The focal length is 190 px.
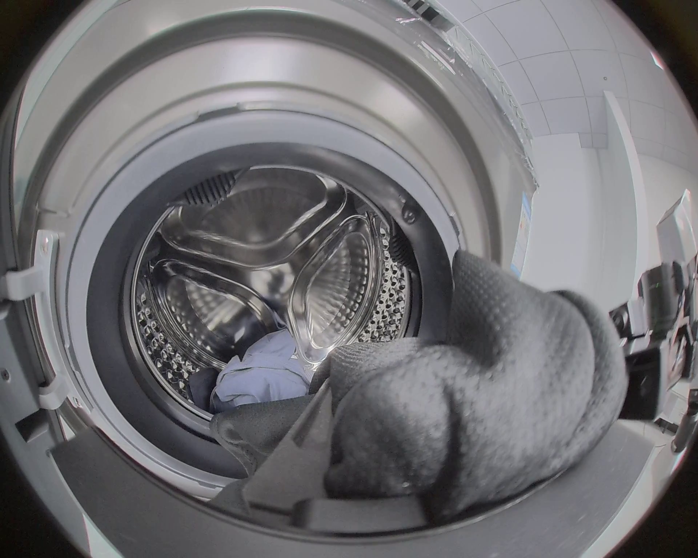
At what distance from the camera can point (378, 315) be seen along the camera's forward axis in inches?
17.81

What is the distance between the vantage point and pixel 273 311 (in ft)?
1.202

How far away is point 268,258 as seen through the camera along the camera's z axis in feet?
1.114

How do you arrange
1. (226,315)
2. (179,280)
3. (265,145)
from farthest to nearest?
(226,315) > (179,280) > (265,145)

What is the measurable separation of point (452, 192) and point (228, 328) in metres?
0.478

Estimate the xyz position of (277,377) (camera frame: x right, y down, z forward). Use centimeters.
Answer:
(-9.6, 13.2, 22.6)

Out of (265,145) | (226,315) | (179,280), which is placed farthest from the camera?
(226,315)

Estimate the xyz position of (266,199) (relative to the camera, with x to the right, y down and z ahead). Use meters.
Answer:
(-0.160, -0.154, 0.333)

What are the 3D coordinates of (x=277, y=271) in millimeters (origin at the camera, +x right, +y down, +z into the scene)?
(-138, -14, 354)

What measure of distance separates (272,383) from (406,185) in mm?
262

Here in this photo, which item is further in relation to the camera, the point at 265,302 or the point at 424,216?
the point at 265,302

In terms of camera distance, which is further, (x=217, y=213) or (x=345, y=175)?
(x=217, y=213)

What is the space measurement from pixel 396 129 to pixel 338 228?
308mm

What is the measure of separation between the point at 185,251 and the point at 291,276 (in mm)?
212

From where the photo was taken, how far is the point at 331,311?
451 mm

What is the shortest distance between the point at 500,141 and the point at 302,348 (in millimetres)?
497

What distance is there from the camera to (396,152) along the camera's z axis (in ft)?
0.332

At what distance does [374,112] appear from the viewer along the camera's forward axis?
9.4cm

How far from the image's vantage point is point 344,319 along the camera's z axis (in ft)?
1.555

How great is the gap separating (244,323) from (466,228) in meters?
0.443

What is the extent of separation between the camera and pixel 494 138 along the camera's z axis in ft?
0.438

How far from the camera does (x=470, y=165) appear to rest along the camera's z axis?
5.24 inches

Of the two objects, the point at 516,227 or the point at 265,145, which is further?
the point at 516,227
